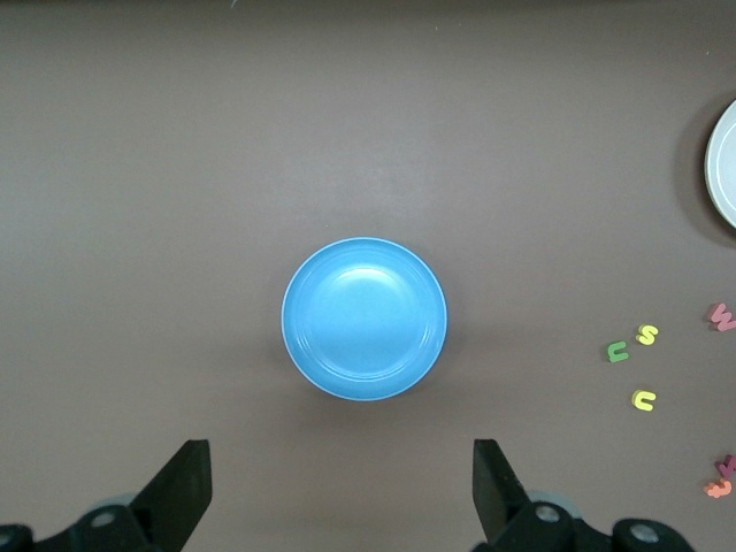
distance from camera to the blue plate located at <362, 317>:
55.0 centimetres.
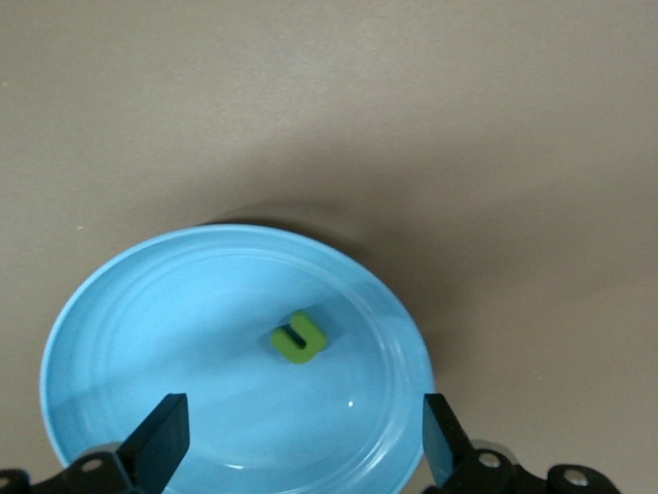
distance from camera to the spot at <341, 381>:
21.8 centimetres.
